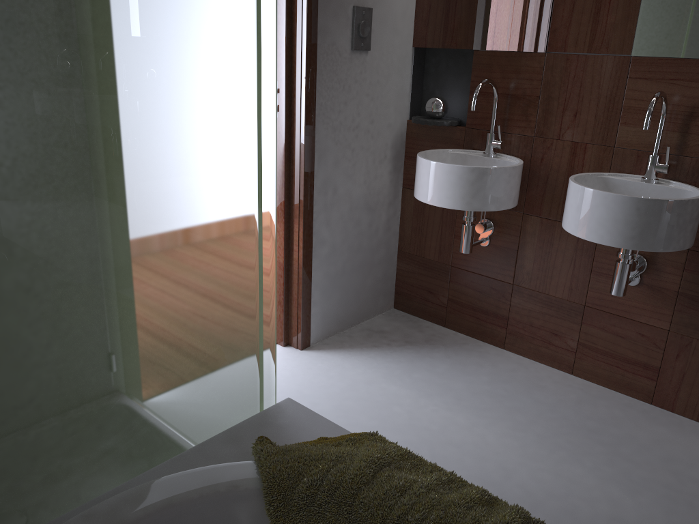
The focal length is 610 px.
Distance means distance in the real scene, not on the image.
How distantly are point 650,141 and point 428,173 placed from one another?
2.58ft

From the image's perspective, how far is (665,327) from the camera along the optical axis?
7.38ft

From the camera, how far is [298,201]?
96.0 inches

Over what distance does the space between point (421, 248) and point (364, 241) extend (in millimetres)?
301

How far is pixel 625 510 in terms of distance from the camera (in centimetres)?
179

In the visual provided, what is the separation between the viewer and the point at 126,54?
967mm

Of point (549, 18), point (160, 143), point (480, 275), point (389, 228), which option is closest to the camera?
point (160, 143)

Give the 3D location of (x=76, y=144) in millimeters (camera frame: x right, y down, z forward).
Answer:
(-425, -183, 944)

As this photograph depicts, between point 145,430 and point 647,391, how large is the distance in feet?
6.39

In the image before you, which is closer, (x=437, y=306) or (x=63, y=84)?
(x=63, y=84)

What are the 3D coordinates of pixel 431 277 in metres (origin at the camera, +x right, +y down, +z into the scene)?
(0.39, 0.07, 2.92)

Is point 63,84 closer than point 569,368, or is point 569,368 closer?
point 63,84

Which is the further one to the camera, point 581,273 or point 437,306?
point 437,306

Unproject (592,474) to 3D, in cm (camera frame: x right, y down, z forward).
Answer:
(78, 68, 194)

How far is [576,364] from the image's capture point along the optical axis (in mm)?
2516

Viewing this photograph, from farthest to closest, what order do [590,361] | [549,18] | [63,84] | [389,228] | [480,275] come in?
[389,228] → [480,275] → [590,361] → [549,18] → [63,84]

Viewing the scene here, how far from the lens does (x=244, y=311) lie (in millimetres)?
1302

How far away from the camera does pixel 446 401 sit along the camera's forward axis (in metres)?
2.31

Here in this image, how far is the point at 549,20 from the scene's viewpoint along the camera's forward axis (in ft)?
7.46

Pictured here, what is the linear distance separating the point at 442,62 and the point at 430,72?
0.08 m

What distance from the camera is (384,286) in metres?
3.01

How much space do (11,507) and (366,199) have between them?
1.96 m

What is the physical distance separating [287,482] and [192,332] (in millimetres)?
346
